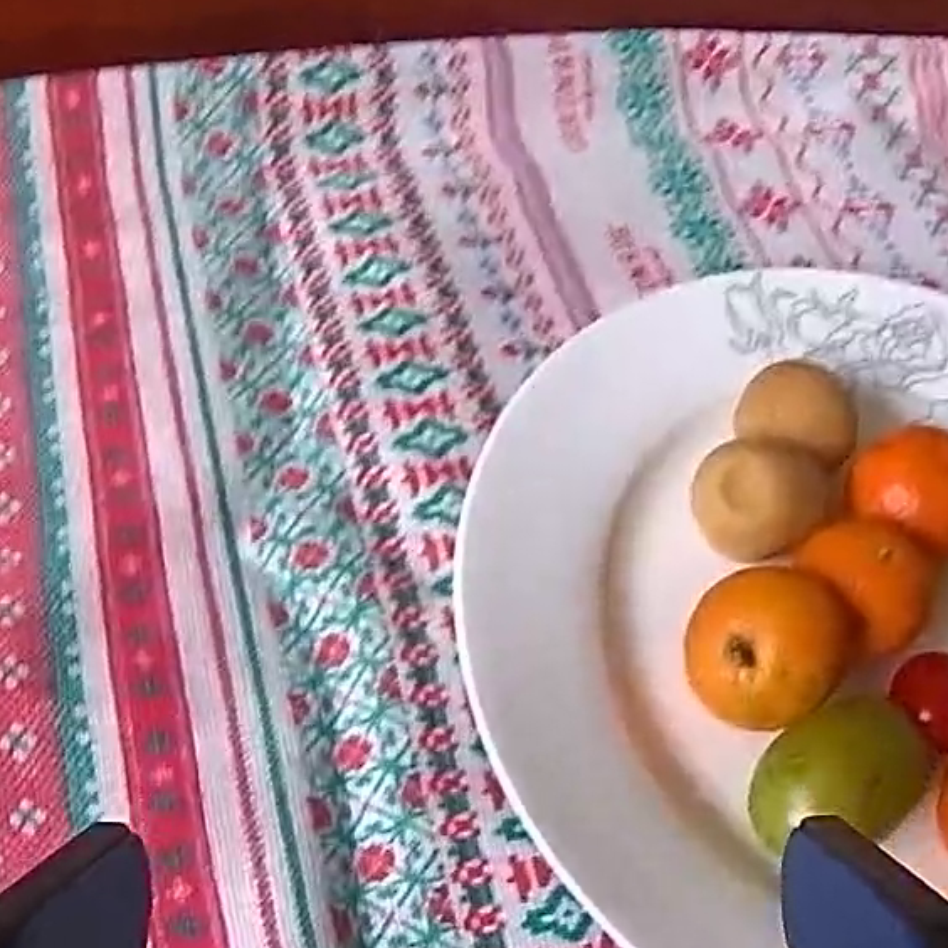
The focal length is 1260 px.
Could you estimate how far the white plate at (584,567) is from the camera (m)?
0.259 m

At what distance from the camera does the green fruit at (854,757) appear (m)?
0.218 m

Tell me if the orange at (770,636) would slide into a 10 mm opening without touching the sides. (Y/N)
N

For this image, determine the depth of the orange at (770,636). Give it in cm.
22.9 cm

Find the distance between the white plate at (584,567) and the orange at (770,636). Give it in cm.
4.6 cm

